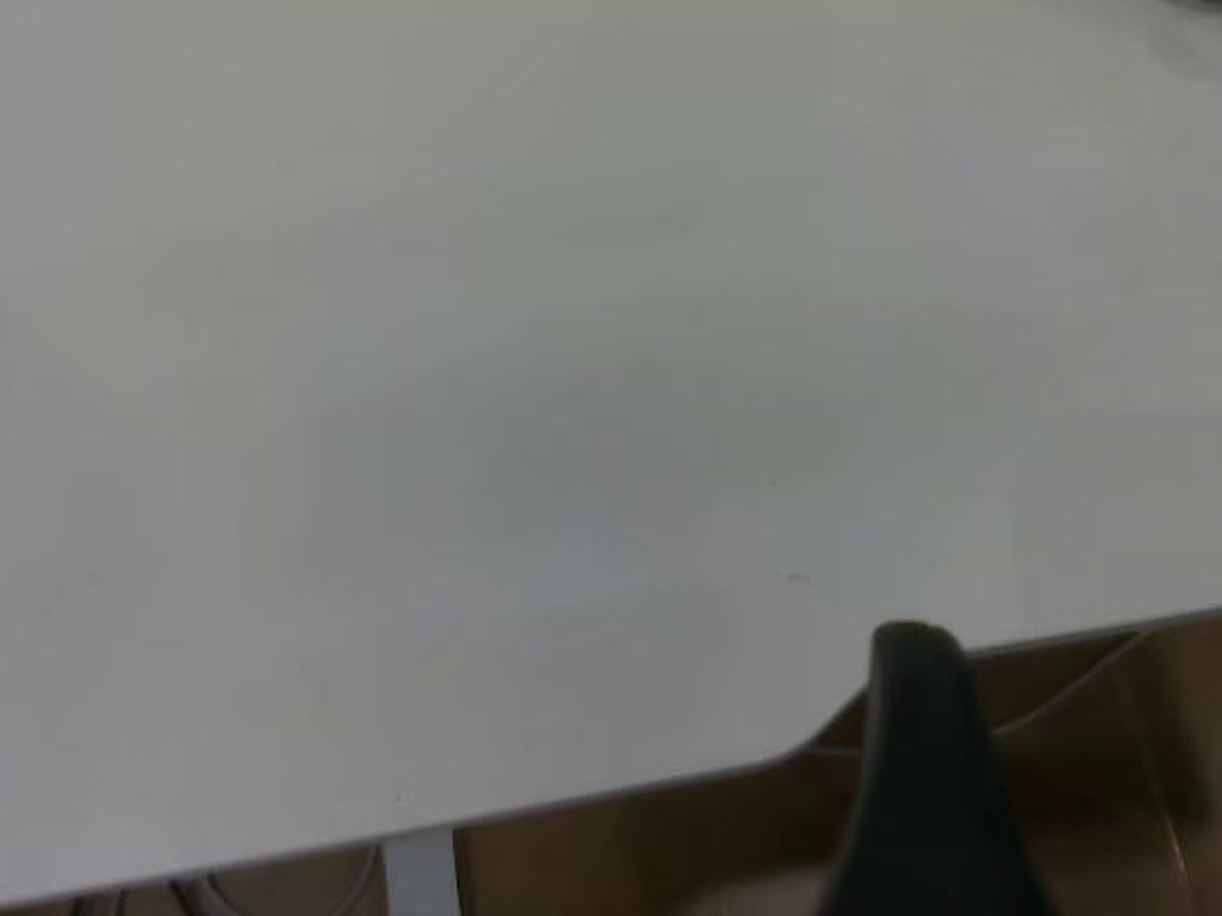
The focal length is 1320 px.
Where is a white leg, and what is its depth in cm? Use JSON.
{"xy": [423, 873], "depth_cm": 136.0}
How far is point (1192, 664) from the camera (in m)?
1.433
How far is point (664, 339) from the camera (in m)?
0.519
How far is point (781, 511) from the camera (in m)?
0.493
